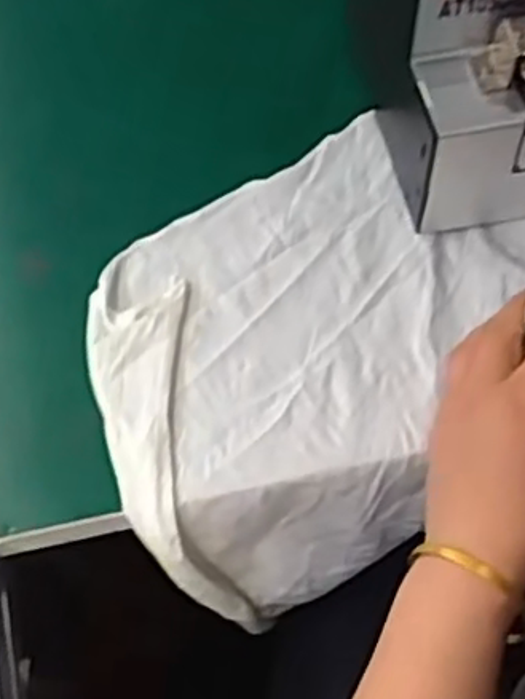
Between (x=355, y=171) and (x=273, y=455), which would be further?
(x=355, y=171)

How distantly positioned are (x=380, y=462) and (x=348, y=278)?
0.395ft

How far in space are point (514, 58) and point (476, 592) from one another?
0.274 metres

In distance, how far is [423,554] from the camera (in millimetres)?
431

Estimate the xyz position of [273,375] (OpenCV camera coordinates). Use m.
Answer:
(0.006, 0.015, 0.515)

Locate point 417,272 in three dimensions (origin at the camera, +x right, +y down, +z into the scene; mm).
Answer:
(87, -42, 550)

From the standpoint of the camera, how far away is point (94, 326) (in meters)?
0.526

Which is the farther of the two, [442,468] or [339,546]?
[339,546]

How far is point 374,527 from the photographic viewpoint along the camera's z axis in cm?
54.1

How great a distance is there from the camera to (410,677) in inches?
16.28

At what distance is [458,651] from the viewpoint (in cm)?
40.9

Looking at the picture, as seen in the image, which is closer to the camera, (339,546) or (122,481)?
(122,481)

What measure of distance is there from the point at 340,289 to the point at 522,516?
18.3cm

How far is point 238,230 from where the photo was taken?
0.572 metres

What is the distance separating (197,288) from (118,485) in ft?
0.421

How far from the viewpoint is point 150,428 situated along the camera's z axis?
487 millimetres

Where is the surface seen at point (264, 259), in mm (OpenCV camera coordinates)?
(1, -51, 558)

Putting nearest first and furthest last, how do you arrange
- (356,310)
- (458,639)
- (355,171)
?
(458,639) < (356,310) < (355,171)

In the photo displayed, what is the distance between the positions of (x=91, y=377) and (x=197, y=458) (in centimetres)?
7.7

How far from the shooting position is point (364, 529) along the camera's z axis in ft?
1.767

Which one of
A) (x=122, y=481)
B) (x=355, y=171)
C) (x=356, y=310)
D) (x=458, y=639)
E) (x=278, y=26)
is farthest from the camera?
(x=278, y=26)

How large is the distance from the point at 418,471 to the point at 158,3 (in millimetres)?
465

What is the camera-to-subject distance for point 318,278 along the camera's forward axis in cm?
55.4
